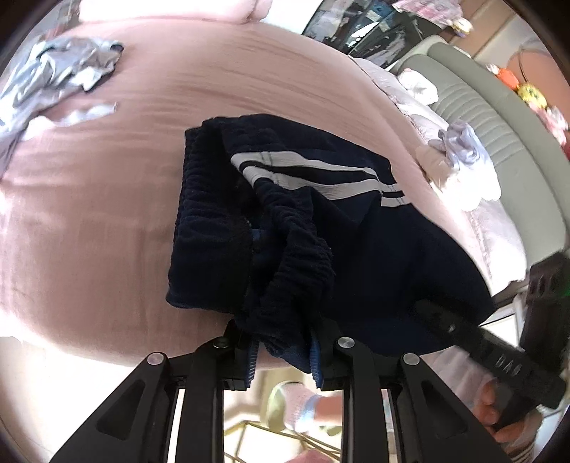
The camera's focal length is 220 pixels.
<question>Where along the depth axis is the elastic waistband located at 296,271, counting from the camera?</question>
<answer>Its depth is about 8.8 centimeters.</answer>
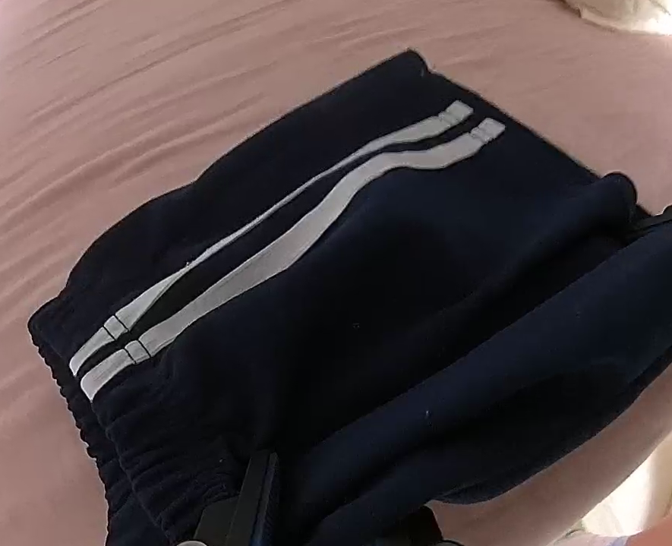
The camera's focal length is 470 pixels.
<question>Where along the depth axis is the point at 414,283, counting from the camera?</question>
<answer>Its depth is about 15.2 centimeters.</answer>
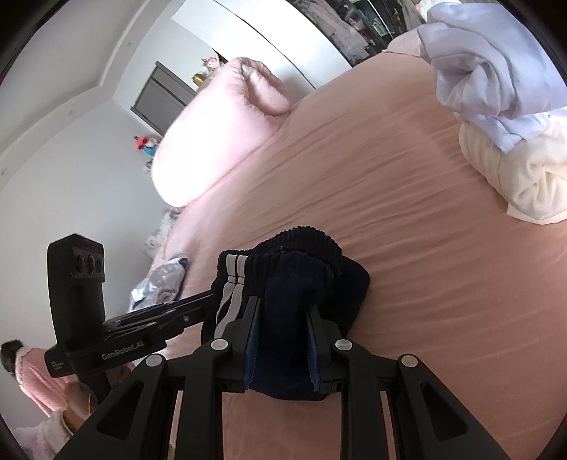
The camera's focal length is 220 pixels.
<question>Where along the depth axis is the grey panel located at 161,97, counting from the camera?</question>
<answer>Its depth is about 189.9 centimeters.</answer>
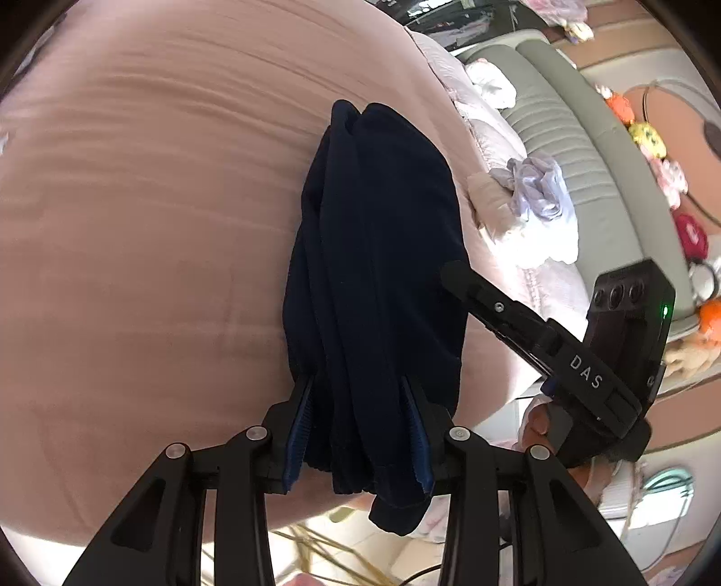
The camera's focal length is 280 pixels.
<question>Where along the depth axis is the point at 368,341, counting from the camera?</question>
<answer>Its depth is about 11.3 centimeters.</answer>
